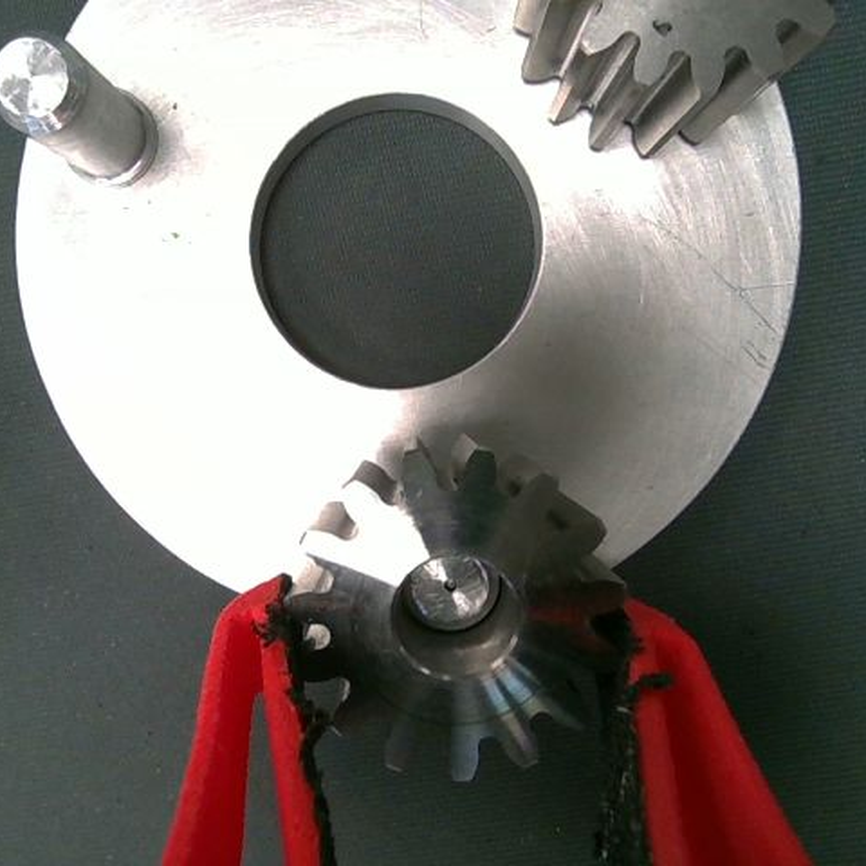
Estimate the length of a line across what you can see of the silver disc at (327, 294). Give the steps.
Actual size ≈ 13.7 cm
Edge pixels: (22, 294), (792, 294)
Size in pixels = 792 - 22 = 770 px
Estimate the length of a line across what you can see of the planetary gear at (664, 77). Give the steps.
Actual size ≈ 3.8 cm
Edge pixels: (524, 77), (780, 77)
Size in pixels = 780 - 524 = 256 px
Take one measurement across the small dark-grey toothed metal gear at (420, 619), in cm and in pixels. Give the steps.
Actual size ≈ 4.1 cm
Edge pixels: (303, 651), (608, 570)
Size in pixels = sqrt((608 - 303)^2 + (651 - 570)^2) = 316 px
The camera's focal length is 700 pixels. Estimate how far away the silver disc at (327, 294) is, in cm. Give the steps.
Distance = focal length * actual size / size in pixels = 700 * 13.7 / 770 = 12.5 cm
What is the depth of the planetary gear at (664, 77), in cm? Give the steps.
Distance = focal length * actual size / size in pixels = 700 * 3.8 / 256 = 10.4 cm
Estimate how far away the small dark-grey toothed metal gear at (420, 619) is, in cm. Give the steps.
Distance = focal length * actual size / size in pixels = 700 * 4.1 / 316 = 9.1 cm
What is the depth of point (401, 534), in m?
0.086
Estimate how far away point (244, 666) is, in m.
0.083
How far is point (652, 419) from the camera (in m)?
0.123
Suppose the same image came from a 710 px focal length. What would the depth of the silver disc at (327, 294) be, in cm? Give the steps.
Distance = focal length * actual size / size in pixels = 710 * 13.7 / 770 = 12.6 cm
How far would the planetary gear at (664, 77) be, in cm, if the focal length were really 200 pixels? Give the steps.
Distance = focal length * actual size / size in pixels = 200 * 3.8 / 256 = 3.0 cm
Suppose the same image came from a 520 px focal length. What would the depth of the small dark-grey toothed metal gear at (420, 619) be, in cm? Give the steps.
Distance = focal length * actual size / size in pixels = 520 * 4.1 / 316 = 6.7 cm
